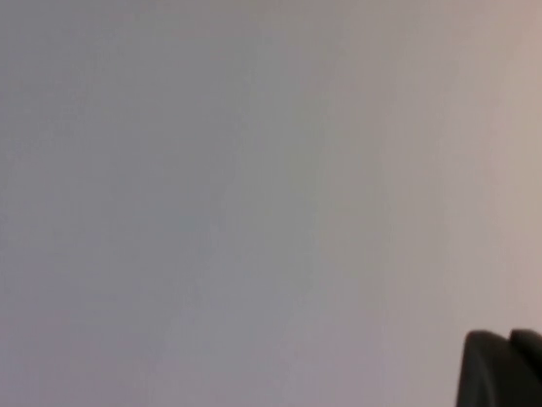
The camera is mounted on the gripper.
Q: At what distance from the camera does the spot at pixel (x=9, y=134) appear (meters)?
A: roughly 0.476 meters
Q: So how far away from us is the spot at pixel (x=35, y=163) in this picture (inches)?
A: roughly 18.9 inches
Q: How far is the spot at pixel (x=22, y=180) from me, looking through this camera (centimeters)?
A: roughly 47.9 centimeters
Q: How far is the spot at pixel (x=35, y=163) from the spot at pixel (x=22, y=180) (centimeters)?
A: roughly 1.7 centimeters
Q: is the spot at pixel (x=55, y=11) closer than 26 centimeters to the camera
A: no
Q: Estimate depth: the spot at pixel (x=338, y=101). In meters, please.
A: roughly 0.500 meters
